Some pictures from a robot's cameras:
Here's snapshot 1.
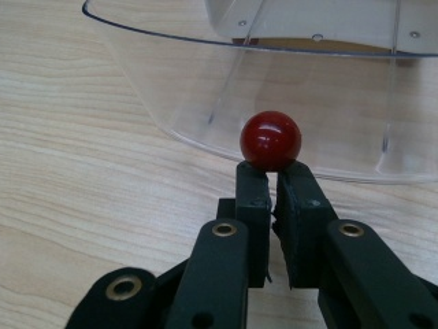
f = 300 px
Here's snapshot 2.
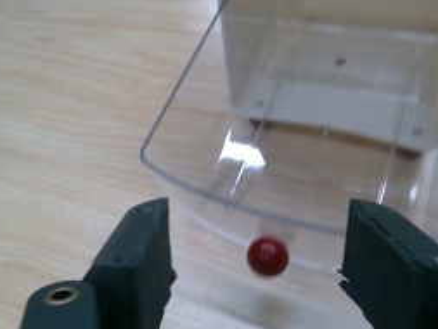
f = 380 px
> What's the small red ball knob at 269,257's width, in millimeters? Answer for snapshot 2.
~16 mm
